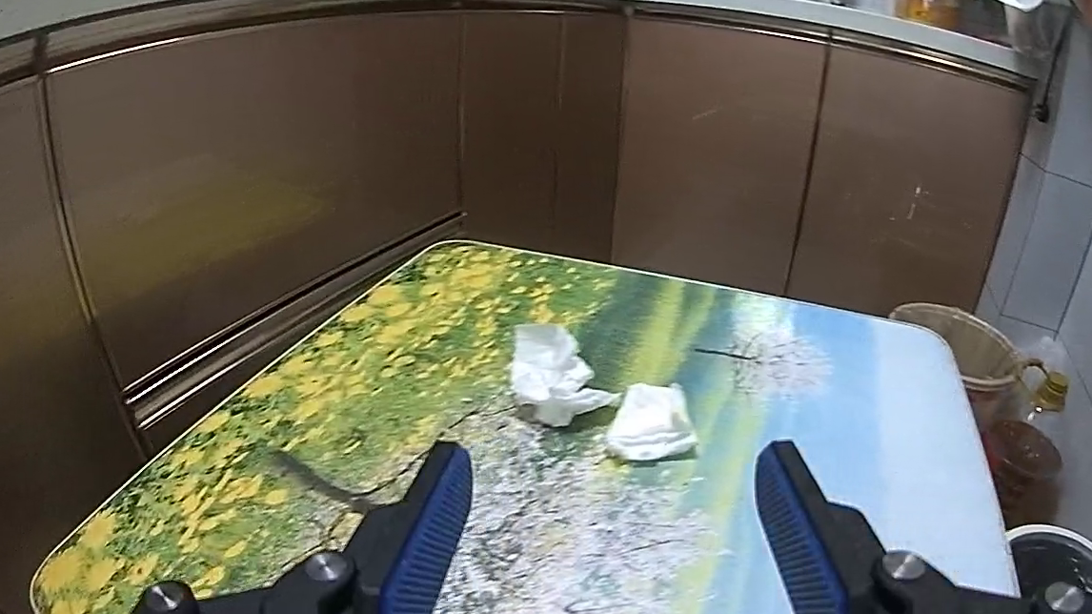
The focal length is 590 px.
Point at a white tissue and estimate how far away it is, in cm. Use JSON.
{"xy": [552, 376], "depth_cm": 40.2}
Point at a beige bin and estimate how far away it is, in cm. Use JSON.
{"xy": [991, 362], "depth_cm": 94.3}
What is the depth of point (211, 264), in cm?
47.5
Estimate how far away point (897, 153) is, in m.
1.105
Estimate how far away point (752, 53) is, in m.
1.145
